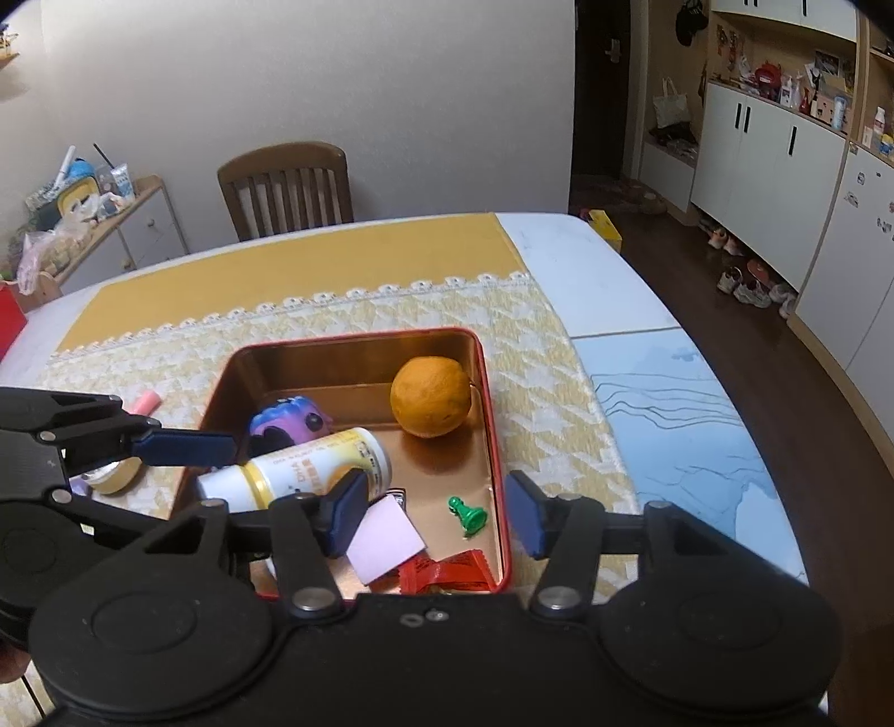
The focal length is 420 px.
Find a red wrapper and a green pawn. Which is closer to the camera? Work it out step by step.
Red wrapper: pixel (447, 570), depth ≈ 19.9 cm
Green pawn: pixel (467, 515), depth ≈ 23.9 cm
Depths: 19.9 < 23.9
Closer to the camera: red wrapper
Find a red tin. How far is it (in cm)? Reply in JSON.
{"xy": [357, 341], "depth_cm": 28.9}
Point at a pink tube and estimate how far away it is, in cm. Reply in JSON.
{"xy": [146, 403], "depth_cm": 32.5}
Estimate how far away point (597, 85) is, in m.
2.174
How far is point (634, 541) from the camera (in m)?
0.082
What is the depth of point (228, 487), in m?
0.182
